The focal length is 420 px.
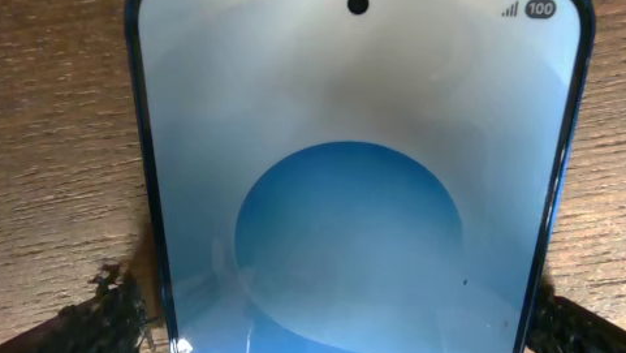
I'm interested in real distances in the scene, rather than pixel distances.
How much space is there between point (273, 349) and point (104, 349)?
0.033 m

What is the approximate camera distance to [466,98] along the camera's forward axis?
0.226 feet

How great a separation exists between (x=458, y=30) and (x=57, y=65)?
74 millimetres

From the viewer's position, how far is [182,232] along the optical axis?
3.26 inches

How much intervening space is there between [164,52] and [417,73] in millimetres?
42

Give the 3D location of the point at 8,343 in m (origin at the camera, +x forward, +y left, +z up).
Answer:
(0.070, 0.047, -0.026)

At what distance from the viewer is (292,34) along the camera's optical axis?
0.223ft

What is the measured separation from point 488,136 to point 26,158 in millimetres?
91

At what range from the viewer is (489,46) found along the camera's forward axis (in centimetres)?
6.6

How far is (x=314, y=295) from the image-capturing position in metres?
0.085

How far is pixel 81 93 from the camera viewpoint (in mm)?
85

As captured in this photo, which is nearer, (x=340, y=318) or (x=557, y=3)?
(x=557, y=3)

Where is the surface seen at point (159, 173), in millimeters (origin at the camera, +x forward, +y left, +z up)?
(79, 28, 1)

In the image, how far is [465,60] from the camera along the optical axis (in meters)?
0.067

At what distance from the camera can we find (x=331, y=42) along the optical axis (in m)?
0.068

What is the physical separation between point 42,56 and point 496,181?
0.288 ft

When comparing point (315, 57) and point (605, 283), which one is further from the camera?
point (605, 283)

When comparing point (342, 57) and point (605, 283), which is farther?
point (605, 283)

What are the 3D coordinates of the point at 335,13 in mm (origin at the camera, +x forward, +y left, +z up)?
(66, -4, 26)

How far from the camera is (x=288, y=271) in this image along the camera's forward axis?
8.4 cm
